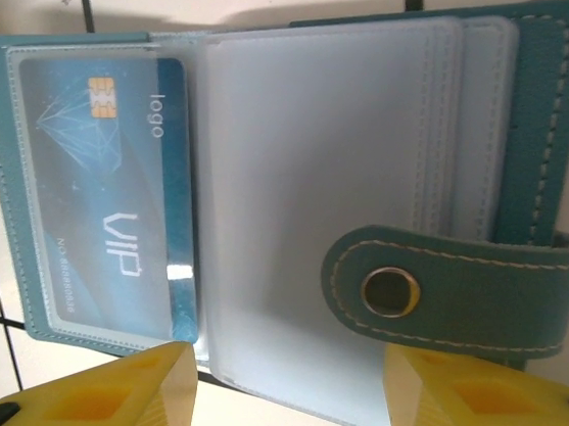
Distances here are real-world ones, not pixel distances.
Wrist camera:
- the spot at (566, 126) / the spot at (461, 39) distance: 2.4 centimeters
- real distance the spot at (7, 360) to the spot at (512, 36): 25.4 centimeters
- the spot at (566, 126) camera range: 7.2 centimeters
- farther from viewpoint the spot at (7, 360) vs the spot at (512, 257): The spot at (7, 360)
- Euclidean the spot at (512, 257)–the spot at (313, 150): 4.4 centimeters
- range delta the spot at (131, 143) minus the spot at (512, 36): 4.0 centimeters
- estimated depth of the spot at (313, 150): 8.9 centimeters
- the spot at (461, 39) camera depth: 7.3 centimeters
